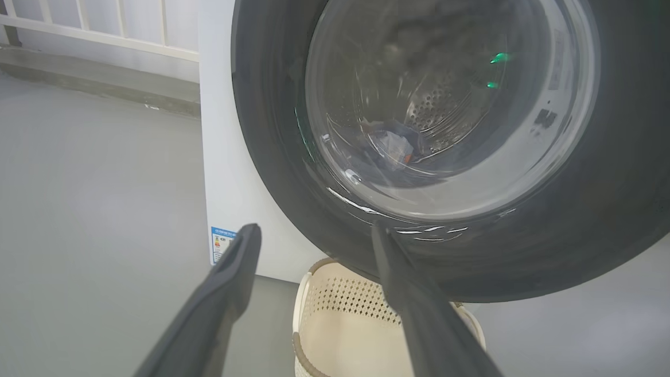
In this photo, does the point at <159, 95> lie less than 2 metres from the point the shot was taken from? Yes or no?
yes
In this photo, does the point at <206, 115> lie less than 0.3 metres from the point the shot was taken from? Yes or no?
no
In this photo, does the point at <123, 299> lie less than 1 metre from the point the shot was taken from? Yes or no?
yes
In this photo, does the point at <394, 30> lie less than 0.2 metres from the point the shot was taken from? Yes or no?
no
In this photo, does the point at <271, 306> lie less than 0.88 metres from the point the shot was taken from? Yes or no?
yes
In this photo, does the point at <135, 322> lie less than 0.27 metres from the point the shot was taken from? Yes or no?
no
